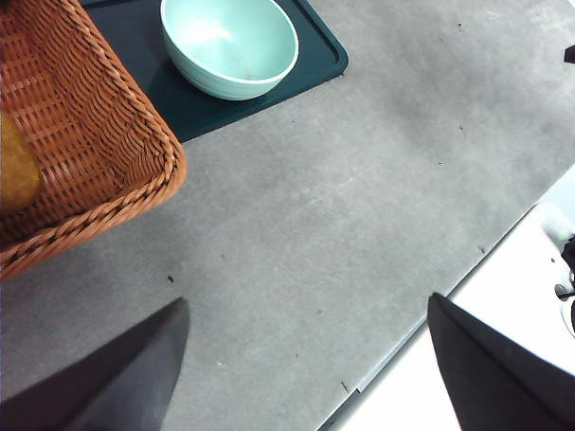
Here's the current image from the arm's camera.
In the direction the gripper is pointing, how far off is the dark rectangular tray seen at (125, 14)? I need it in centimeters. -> 33.7
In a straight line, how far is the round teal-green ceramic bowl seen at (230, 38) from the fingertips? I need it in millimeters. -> 375
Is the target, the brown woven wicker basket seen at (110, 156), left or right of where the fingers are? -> left
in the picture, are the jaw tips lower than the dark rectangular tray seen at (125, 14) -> yes
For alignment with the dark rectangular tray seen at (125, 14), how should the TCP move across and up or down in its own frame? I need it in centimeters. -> left 17.4, up 9.6
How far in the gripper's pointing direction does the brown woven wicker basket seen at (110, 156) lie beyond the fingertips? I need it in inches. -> 8.4
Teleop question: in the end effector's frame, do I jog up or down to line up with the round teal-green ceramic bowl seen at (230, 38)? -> up
